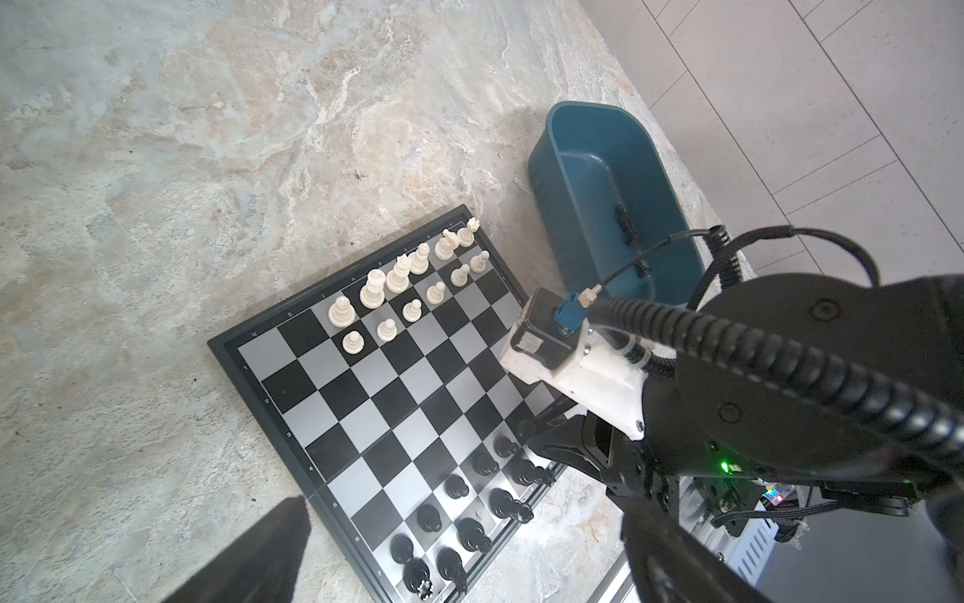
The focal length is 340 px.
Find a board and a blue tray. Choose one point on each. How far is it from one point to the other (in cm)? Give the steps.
Board: at (383, 419), depth ~ 26.4 cm
Blue tray: at (594, 160), depth ~ 47.2 cm
Gap across the image ~ 37.4 cm
Depth gap = 47.2 - 26.4 = 20.8 cm
Total distance = sqrt(gap across the image**2 + depth gap**2) = sqrt(37.4**2 + 20.8**2) = 42.8 cm
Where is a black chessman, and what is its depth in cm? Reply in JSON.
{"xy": [506, 507], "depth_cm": 26.7}
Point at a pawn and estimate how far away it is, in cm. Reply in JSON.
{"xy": [460, 275], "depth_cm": 31.2}
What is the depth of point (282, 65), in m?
0.342
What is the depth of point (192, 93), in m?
0.302
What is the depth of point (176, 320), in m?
0.251
